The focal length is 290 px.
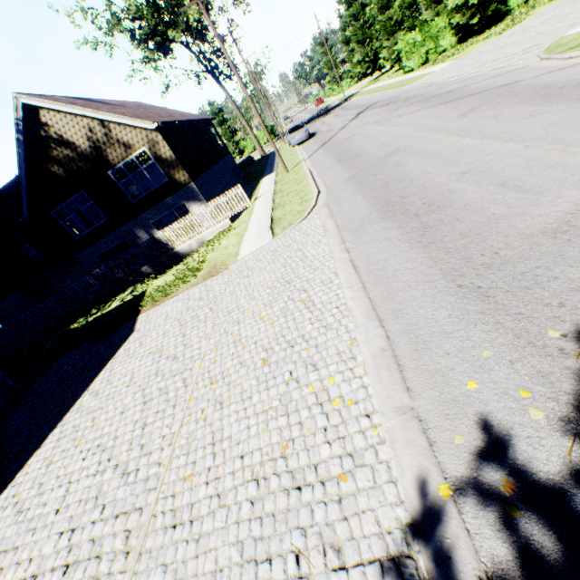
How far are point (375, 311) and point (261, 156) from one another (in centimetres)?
3863

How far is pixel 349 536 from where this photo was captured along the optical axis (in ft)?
8.23

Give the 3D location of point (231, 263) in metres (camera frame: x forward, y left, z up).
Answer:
(9.82, 1.98, 0.91)

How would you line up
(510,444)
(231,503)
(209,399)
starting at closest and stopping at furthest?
(510,444) < (231,503) < (209,399)

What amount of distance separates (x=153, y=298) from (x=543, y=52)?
1744 cm

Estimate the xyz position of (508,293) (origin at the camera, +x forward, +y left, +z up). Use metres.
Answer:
(3.63, -2.74, -0.04)

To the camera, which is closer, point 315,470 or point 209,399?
point 315,470

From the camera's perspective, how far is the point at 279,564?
2.58m

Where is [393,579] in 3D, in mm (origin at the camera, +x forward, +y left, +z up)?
(2180, -780, -2176)

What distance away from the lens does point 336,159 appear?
14578 millimetres

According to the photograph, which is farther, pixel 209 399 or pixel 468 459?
pixel 209 399

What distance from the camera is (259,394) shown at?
4.34 m

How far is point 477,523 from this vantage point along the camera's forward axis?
2.20 m

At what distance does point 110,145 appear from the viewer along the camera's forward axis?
16547 mm

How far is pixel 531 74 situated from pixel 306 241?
9858mm

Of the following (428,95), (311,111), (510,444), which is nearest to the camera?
(510,444)

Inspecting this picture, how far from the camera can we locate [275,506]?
2980mm

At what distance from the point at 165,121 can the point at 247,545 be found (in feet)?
66.4

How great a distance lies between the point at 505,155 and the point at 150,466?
9100mm

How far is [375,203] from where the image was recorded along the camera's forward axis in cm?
785

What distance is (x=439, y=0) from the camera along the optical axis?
1168 inches

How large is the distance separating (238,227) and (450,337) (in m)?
11.6
